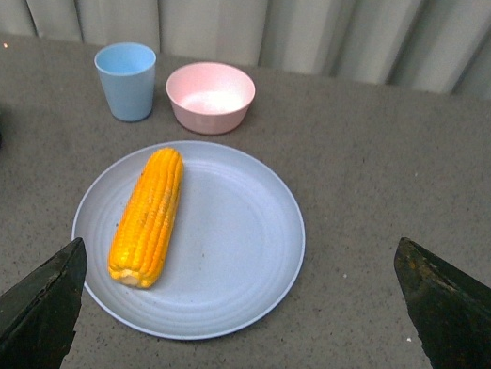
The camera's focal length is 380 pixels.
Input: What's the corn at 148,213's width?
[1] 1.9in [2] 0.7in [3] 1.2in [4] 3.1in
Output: [1]
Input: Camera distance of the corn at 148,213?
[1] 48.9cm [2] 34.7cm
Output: [2]
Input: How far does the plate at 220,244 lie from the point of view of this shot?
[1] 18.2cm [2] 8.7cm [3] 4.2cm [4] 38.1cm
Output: [4]
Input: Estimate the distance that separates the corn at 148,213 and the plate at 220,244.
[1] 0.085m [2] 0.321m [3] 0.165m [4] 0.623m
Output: [1]
